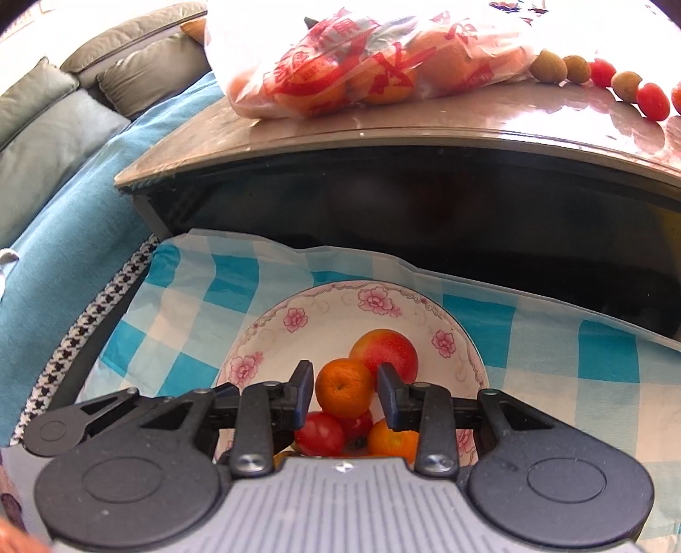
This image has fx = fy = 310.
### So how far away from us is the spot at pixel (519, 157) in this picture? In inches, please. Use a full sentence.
From the viewpoint of this photo, the spot at pixel (519, 157) is 4.5 inches away.

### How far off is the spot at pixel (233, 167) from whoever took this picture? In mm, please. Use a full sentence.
The estimated depth of the spot at pixel (233, 167) from the camera is 185 millimeters.

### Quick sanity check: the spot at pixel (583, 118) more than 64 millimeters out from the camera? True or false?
True

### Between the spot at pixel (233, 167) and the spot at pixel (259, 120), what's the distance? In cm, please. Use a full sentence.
Between the spot at pixel (233, 167) and the spot at pixel (259, 120), the distance is 5.2 centimeters.

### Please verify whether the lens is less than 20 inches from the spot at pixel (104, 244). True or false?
True

